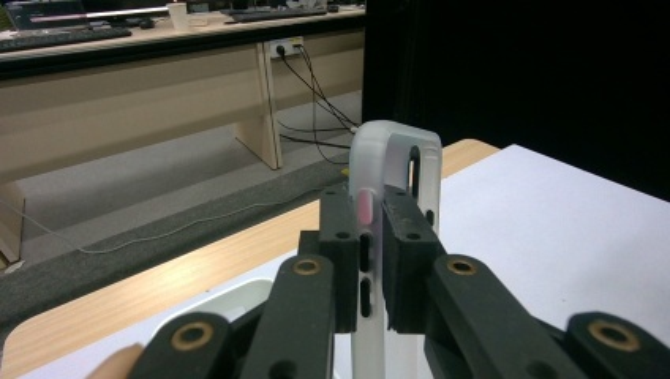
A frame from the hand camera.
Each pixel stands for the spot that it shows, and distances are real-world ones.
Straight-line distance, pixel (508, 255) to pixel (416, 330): 0.390 meters.
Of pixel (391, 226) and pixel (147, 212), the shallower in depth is pixel (391, 226).
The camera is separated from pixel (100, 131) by 1.356 meters.
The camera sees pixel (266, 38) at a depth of 1.053 meters.
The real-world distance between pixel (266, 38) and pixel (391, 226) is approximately 1.102 meters.
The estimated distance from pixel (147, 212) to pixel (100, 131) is 0.435 meters.
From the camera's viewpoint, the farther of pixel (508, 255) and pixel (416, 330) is pixel (508, 255).
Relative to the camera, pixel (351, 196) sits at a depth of 0.110 meters.
